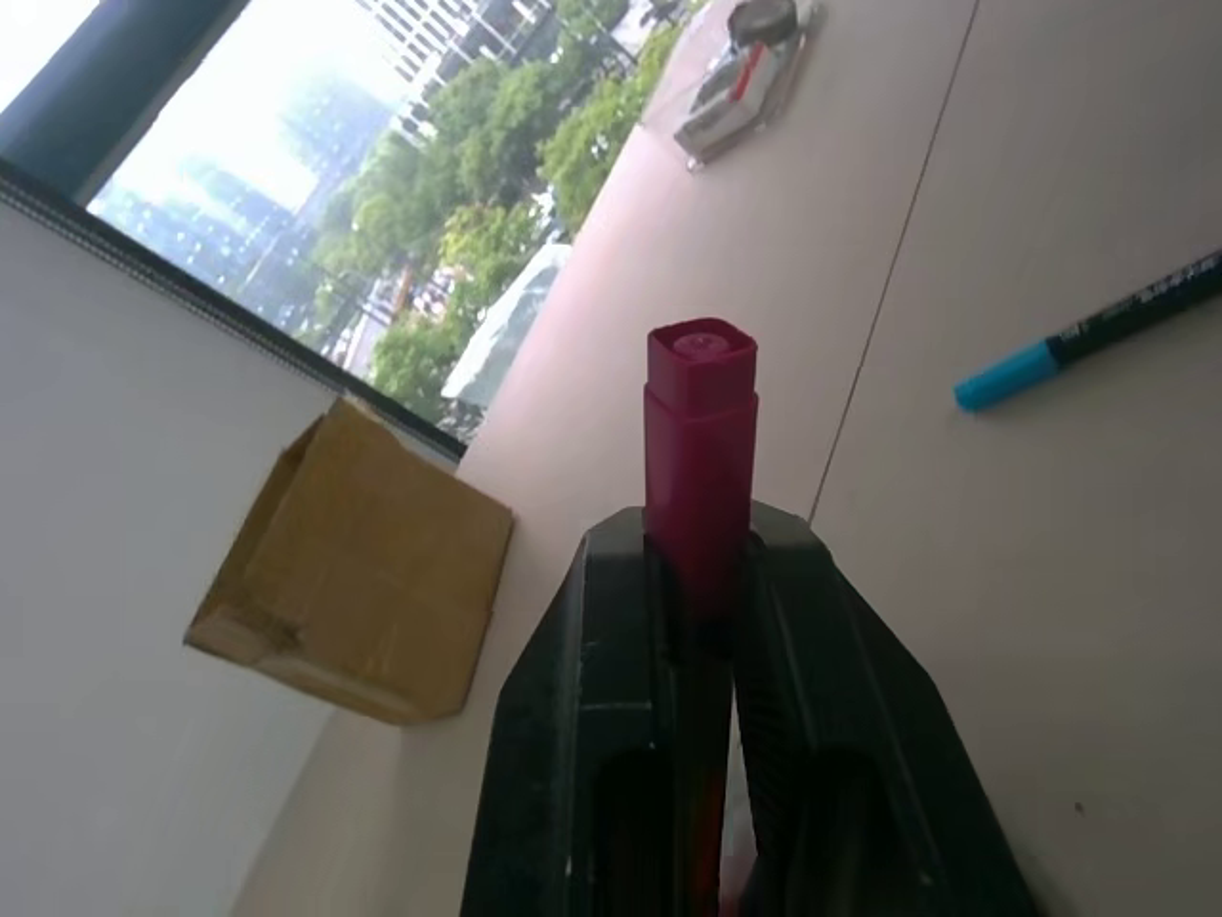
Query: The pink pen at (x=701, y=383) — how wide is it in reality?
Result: 1.1 cm
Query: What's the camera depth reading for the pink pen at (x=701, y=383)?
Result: 7.2 cm
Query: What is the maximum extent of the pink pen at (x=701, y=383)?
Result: 3.2 cm
